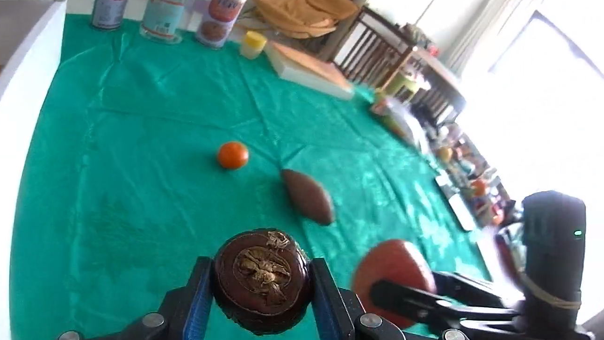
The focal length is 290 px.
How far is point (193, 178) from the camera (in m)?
0.304
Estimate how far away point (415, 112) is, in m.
0.990
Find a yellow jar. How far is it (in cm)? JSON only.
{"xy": [253, 43], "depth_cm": 54.7}
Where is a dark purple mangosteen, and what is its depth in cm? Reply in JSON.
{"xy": [261, 284], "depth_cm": 10.2}
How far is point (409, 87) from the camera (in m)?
1.975
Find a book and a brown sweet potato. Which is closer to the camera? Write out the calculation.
Book: pixel (310, 69), depth ≈ 60.5 cm
Brown sweet potato: pixel (308, 196), depth ≈ 32.8 cm
Depths: 32.8 < 60.5
Closer: brown sweet potato
